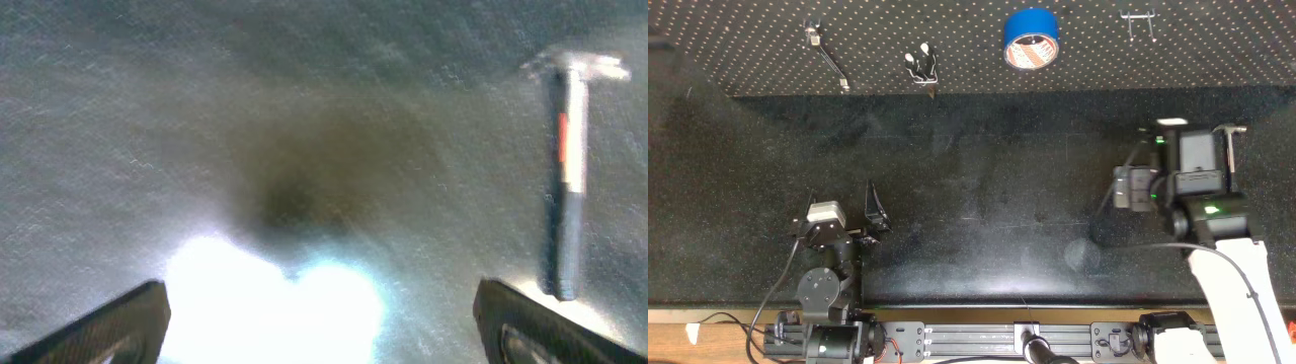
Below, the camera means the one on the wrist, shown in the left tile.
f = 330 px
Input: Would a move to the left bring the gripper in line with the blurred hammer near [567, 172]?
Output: No
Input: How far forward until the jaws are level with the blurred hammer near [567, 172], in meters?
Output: 0.147 m
